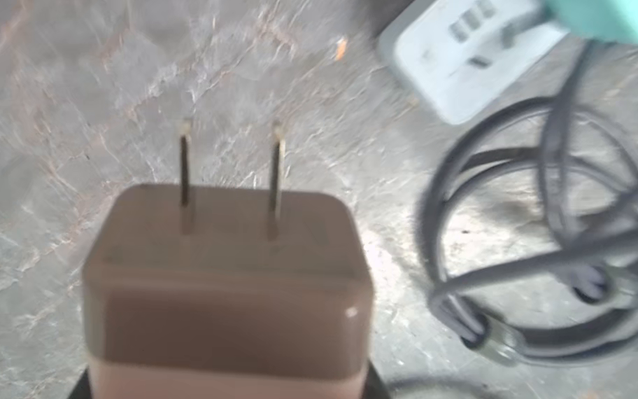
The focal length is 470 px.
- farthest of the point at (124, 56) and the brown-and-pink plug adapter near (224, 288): The point at (124, 56).
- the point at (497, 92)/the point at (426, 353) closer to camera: The point at (497, 92).
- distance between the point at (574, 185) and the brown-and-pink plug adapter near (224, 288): 9.1 in.
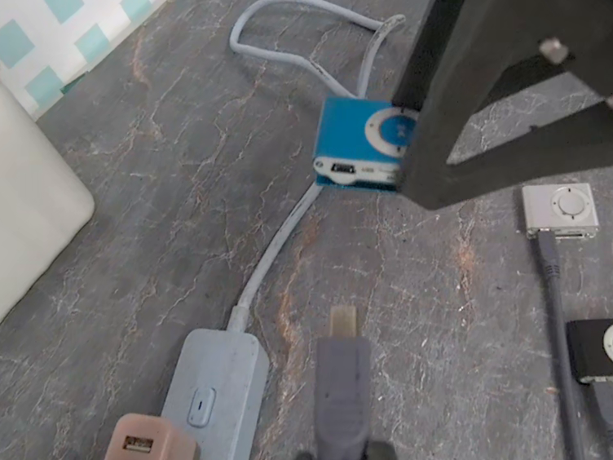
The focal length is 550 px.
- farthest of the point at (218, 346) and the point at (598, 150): The point at (218, 346).
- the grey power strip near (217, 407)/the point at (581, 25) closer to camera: The point at (581, 25).
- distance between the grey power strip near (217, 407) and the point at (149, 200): 6.7 in.
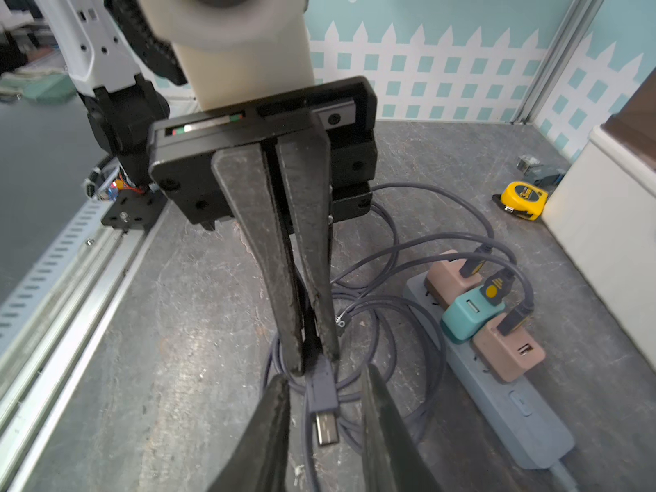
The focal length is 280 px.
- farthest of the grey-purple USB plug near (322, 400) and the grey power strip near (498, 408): The grey power strip.
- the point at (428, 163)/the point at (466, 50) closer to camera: The point at (428, 163).
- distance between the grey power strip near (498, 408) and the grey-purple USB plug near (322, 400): 8.9 in.
